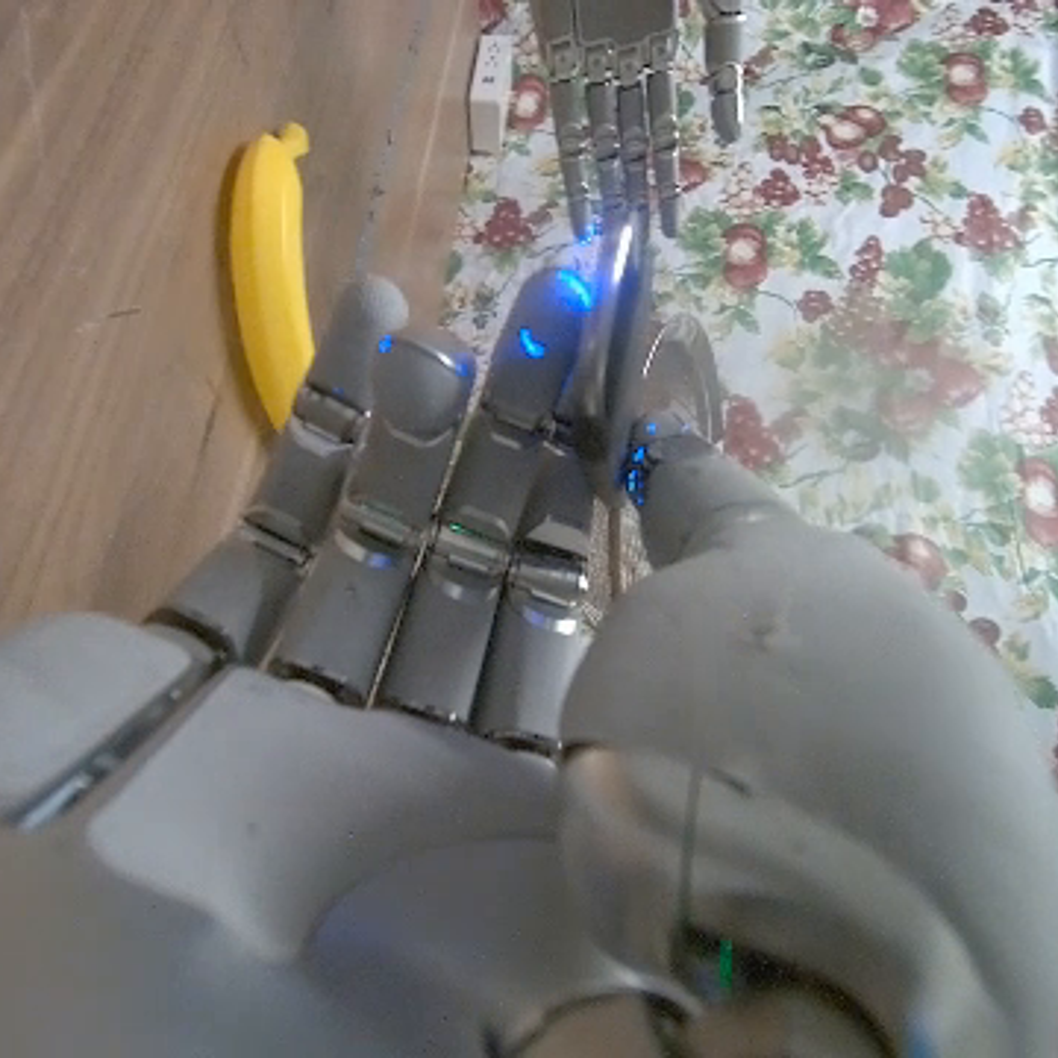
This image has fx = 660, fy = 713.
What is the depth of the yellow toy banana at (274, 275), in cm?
30.7
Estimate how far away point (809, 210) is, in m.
0.83
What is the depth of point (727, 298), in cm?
79.6
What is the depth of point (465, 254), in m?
0.87
